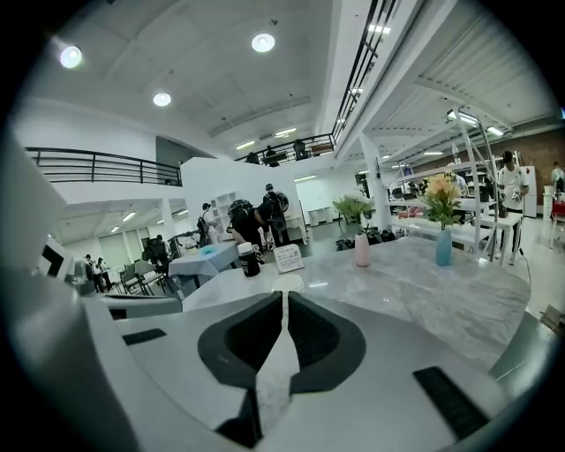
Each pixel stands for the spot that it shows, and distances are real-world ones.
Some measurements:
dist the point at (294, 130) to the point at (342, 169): 2.71 meters.
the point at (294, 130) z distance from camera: 5.06 meters.
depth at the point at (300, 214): 3.60 meters.
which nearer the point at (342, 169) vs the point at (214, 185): The point at (214, 185).
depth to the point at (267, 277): 0.57 meters.
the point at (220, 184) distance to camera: 3.67 meters.
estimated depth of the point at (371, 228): 2.86 meters.
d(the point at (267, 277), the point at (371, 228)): 3.13 meters.
